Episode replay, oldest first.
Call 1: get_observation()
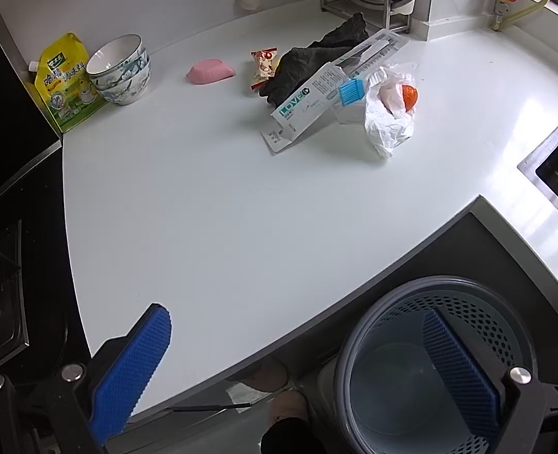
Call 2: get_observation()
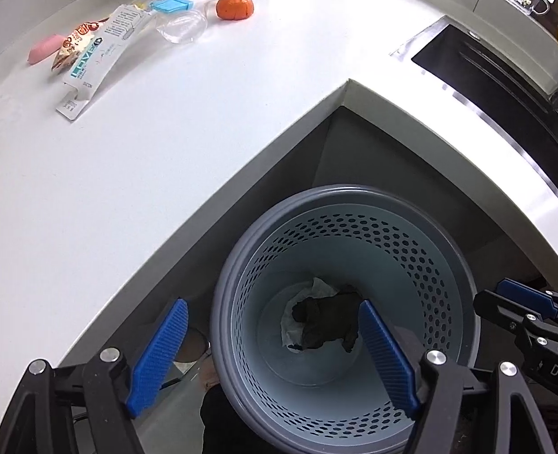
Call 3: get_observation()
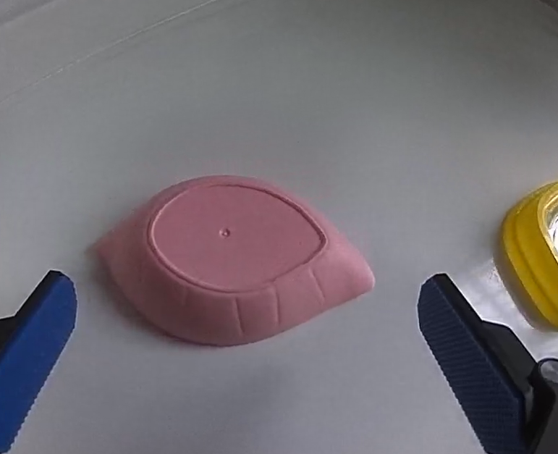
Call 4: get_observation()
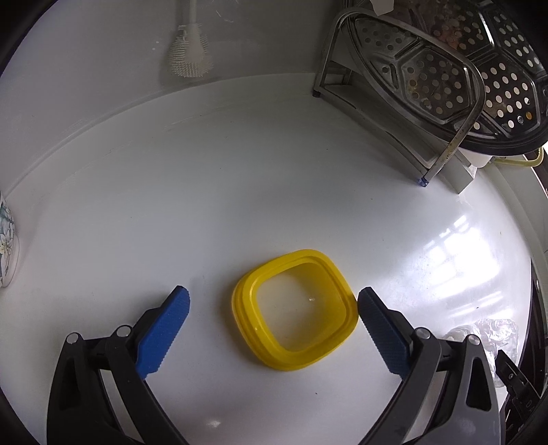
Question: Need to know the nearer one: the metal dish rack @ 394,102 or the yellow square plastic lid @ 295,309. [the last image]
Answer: The yellow square plastic lid

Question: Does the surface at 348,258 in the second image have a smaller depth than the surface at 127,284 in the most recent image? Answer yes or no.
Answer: No

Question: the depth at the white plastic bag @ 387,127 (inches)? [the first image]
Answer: 13.8in

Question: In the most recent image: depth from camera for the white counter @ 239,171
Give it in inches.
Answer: 6.9in

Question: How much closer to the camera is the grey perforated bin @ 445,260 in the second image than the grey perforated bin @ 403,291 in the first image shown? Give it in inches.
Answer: 3.5in

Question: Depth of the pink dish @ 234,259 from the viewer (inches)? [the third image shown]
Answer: 5.4in

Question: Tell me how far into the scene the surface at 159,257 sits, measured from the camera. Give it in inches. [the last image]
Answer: 5.0in

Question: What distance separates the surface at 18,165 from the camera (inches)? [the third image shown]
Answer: 6.4in

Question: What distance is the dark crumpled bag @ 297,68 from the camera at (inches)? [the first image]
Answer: 14.2in

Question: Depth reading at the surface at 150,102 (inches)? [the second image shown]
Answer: 8.0in

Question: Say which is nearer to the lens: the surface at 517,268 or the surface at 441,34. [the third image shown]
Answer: The surface at 517,268

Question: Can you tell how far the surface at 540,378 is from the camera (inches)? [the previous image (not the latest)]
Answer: 2.9in

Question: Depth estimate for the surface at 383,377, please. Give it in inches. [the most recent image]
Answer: 4.0in

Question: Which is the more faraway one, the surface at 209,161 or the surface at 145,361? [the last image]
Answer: The surface at 209,161

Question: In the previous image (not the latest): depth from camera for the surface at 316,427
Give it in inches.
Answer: 5.5in

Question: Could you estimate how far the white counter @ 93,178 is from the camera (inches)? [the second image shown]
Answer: 6.7in

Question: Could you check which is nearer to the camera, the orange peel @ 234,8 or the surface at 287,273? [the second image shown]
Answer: The orange peel @ 234,8

